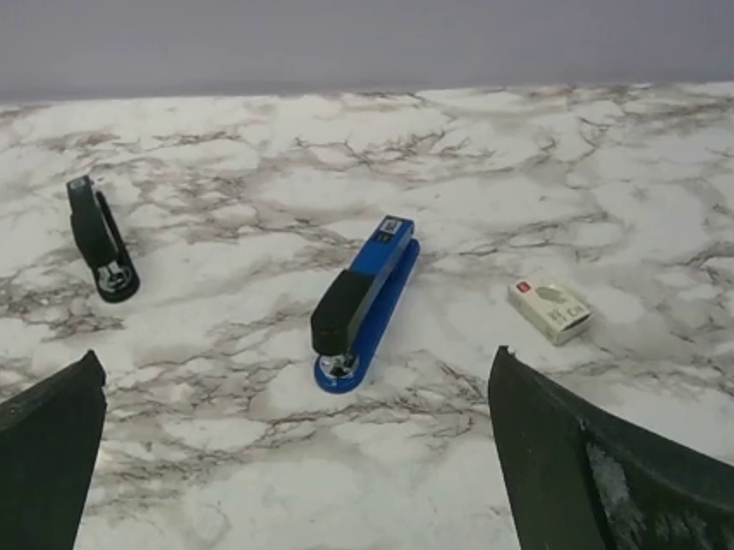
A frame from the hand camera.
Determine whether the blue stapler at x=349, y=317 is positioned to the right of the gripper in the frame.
Yep
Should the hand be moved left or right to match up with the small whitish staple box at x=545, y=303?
Right
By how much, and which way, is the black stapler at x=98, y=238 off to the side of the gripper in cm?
Left by 17.2 centimetres
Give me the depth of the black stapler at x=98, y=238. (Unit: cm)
54.5 centimetres
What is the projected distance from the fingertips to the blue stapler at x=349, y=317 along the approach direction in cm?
19.3 centimetres
